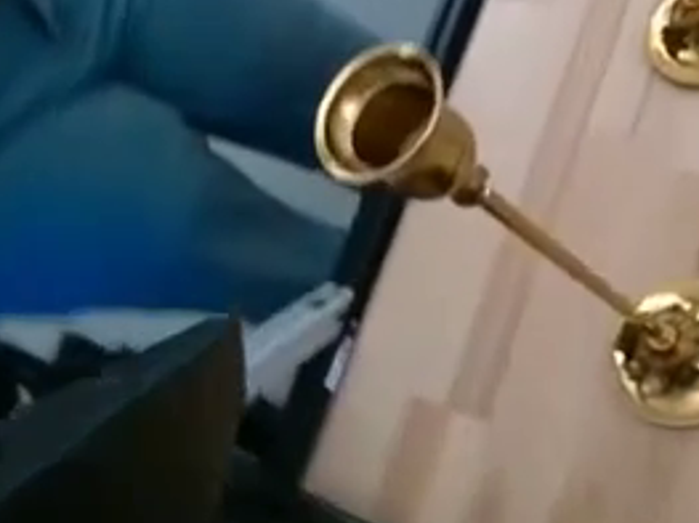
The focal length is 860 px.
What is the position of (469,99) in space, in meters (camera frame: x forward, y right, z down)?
(0.478, 0.068, -0.091)

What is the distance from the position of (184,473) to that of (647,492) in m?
0.308

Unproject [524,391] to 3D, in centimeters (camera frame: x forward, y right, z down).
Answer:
(40.4, 8.3, 6.1)

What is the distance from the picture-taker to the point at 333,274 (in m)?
0.497

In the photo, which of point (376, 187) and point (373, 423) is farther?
point (373, 423)

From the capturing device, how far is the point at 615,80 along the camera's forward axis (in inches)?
16.75

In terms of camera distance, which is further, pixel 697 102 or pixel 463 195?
pixel 697 102

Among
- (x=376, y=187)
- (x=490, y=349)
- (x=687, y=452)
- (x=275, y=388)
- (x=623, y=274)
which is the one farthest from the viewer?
(x=275, y=388)

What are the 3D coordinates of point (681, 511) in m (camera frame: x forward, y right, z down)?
(0.345, 0.137, 0.103)

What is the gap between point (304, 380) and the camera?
1.593ft

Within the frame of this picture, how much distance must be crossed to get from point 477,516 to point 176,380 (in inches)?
13.20

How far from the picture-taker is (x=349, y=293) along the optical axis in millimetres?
482

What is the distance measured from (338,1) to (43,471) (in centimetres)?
187.7

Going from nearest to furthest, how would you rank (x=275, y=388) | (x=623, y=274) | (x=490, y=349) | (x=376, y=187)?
(x=376, y=187) → (x=623, y=274) → (x=490, y=349) → (x=275, y=388)

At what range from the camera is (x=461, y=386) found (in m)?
0.426

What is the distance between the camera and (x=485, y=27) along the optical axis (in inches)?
19.18

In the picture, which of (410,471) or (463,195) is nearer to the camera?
(463,195)

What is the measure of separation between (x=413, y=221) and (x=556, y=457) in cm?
15.4

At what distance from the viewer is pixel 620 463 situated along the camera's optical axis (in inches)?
14.44

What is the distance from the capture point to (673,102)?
40.2 cm

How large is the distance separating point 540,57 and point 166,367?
0.404m

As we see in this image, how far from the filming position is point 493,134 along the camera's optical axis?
462 millimetres

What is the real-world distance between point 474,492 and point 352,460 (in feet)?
0.240
